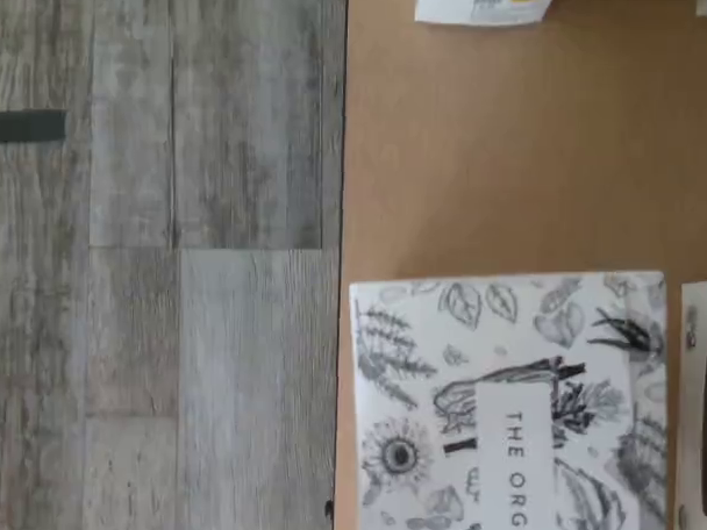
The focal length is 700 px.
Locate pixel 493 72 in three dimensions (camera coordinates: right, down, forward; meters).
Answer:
(0.065, -0.089, 0.326)

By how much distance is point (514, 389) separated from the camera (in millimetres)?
138

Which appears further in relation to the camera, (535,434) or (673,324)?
(673,324)

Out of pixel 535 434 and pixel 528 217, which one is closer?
pixel 535 434

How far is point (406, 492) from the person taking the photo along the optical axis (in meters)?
0.14

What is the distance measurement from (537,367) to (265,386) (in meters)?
0.28

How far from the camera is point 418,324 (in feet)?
0.47

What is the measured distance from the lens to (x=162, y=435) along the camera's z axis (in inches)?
15.78

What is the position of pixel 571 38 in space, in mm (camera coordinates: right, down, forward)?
(100, -103, 325)

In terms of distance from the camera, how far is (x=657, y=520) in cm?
13.6

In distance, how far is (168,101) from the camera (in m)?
0.41

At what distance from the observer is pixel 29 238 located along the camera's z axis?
411mm

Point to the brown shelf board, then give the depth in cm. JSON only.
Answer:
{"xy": [499, 160], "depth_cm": 32.4}

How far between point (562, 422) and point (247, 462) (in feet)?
0.96

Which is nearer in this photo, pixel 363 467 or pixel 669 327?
pixel 363 467

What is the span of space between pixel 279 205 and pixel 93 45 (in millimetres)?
143

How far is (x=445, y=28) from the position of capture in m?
0.33

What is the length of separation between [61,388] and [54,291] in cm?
5.6
